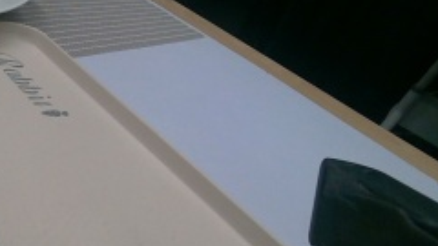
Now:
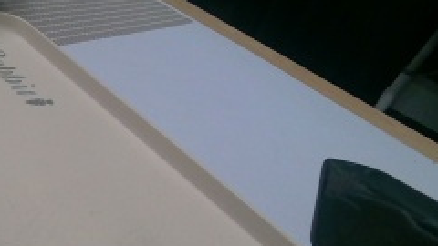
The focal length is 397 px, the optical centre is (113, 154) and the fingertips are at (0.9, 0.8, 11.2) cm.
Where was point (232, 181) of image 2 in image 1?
[236, 193]
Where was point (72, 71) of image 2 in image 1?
[85, 83]
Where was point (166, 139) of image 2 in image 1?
[175, 152]
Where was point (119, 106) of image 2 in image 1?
[131, 119]
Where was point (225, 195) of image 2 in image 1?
[229, 208]
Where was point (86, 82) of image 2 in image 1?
[100, 95]
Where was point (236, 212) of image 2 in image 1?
[239, 224]
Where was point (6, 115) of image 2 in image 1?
[22, 125]
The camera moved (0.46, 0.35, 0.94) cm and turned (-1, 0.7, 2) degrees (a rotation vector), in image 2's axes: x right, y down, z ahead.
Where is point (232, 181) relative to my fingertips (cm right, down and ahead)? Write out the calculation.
Match in image 1: (236, 193)
Lens distortion: small
With the camera's turn undone = (236, 193) rotated by (1, -0.7, -2) degrees = (232, 182)
Shift in y = 182 - 181 = 1 px, too small to triangulate
Depth by eye ≈ 27.1 cm
Right of the camera = (x - centre x) × depth / focal length = (232 - 113) × 27.1 / 397 = 8.1 cm
Down from the camera = (y - centre y) × depth / focal length = (181 - 154) × 27.1 / 397 = 1.8 cm
From the fingertips = (right, down, depth) - fingertips = (8.1, 1.8, 27.1) - (0.9, 0.8, 11.2) = (7.2, 1.0, 15.9) cm
Would closing now pinch that exact spot? no
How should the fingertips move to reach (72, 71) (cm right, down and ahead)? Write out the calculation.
Match in image 1: (85, 83)
Lens distortion: small
With the camera's turn undone = (85, 83) rotated by (1, -0.7, -2) degrees = (77, 77)
Shift in y = 77 - 71 = 6 px, too small to triangulate
Depth by eye ≈ 31.5 cm
Right of the camera = (x - centre x) × depth / focal length = (72 - 113) × 31.5 / 397 = -3.3 cm
Down from the camera = (y - centre y) × depth / focal length = (71 - 154) × 31.5 / 397 = -6.6 cm
From the fingertips = (right, down, depth) - fingertips = (-3.3, -6.6, 31.5) - (0.9, 0.8, 11.2) = (-4.2, -7.4, 20.3) cm
Would closing now pinch that exact spot? no
